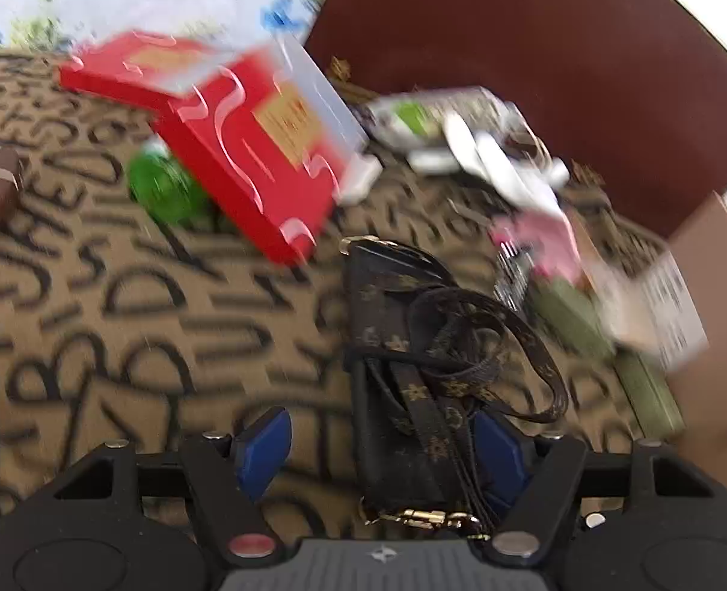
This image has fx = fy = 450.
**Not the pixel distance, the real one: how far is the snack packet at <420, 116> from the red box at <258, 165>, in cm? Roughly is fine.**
As the crow flies, the snack packet at <420, 116> to the red box at <258, 165> is 14 centimeters.

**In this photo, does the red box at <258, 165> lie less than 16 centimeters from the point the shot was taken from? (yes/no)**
no

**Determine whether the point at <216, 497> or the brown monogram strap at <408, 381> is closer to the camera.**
Comparing how far the point at <216, 497> and the brown monogram strap at <408, 381> are from the camera, the nearer is the point at <216, 497>.

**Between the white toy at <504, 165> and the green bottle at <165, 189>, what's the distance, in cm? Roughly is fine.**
The direct distance between the white toy at <504, 165> and the green bottle at <165, 189> works out to 22 centimeters.

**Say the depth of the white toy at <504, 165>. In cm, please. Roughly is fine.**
The distance from the camera to the white toy at <504, 165> is 29 centimeters.

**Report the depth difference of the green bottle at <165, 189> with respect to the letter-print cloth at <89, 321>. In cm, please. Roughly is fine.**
Subtracting the depth of the letter-print cloth at <89, 321> from that of the green bottle at <165, 189> gives 4 centimeters.

